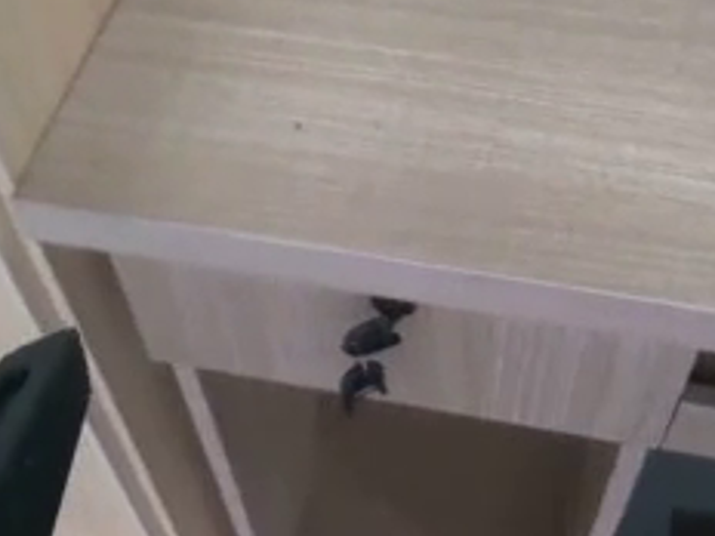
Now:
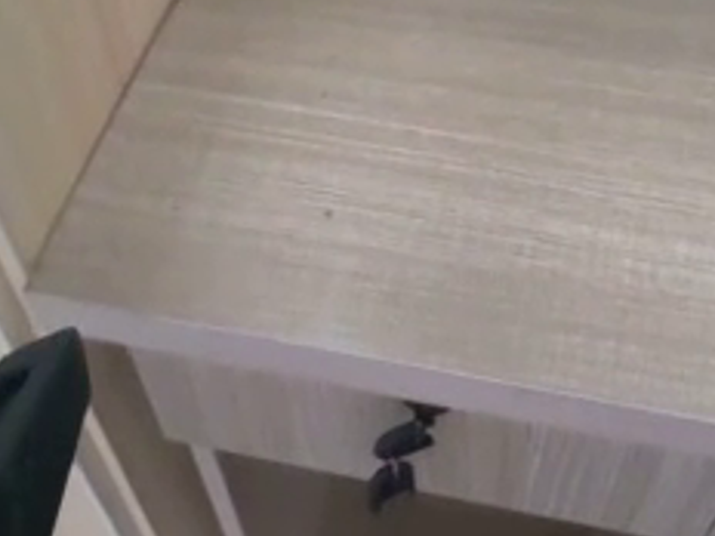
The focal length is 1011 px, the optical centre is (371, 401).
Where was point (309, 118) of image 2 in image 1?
[280, 42]
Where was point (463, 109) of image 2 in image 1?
[425, 31]
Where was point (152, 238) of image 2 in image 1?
[132, 151]
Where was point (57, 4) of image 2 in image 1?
out of view
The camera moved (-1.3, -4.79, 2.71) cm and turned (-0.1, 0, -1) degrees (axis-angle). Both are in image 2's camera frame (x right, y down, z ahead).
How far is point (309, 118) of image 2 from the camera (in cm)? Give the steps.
Match in image 1: (280, 42)
Lens distortion: small
With the camera's turn undone = (280, 42) rotated by (0.1, 0, 1) degrees = (286, 38)
Shift in y = 38 - 118 = -80 px
Pixels from centre = 38 - 401 = -363 px
Depth = (focal length * move down - pixels from centre * move ahead) / shift = (1011 * (-4.79) - (-363) * 2.71) / (-80) = (-4842.69 - (-983.73)) / (-80) = -3858.96 / (-80) = 48.2 cm
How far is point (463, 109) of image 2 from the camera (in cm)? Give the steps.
Match in image 1: (425, 31)
Lens distortion: small
With the camera's turn undone = (425, 31) rotated by (0.1, 0, 1) degrees = (432, 30)
Shift in y = 30 - 109 = -79 px
Pixels from centre = 30 - 401 = -371 px
Depth = (focal length * move down - pixels from centre * move ahead) / shift = (1011 * (-4.79) - (-371) * 2.71) / (-79) = (-4842.69 - (-1005.41)) / (-79) = -3837.28 / (-79) = 48.6 cm
